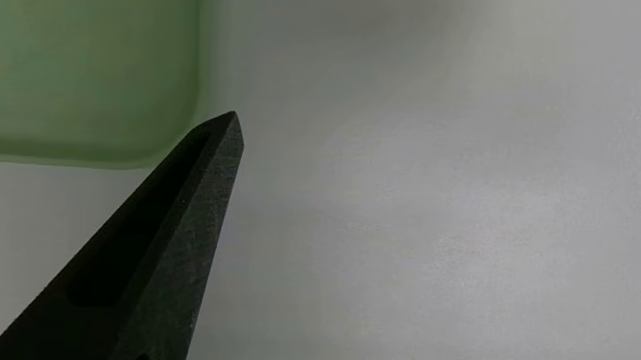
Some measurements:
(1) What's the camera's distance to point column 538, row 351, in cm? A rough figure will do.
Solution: 26 centimeters
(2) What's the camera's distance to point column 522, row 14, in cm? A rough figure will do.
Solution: 23 centimeters
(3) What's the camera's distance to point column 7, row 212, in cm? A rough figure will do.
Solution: 26 centimeters
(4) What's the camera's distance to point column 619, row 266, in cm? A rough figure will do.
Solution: 25 centimeters
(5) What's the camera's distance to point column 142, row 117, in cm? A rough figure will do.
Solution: 25 centimeters
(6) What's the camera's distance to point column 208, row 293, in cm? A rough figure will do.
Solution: 27 centimeters
